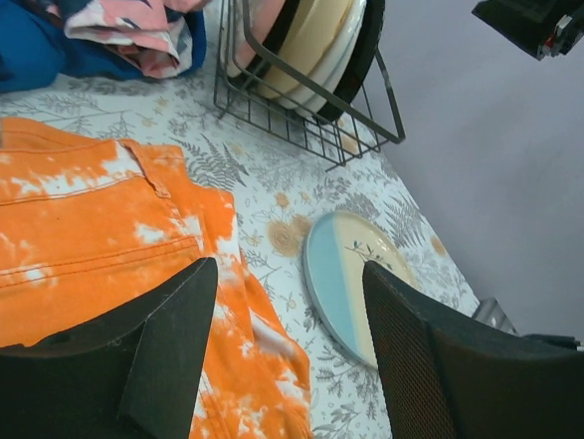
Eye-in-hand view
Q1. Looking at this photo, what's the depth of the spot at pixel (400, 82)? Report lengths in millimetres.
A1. 731

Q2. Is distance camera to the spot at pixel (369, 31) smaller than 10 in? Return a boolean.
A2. false

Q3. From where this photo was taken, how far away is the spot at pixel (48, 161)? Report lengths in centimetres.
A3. 26.8

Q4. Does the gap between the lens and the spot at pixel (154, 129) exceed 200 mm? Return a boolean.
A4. true

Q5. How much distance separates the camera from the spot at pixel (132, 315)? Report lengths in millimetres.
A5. 91

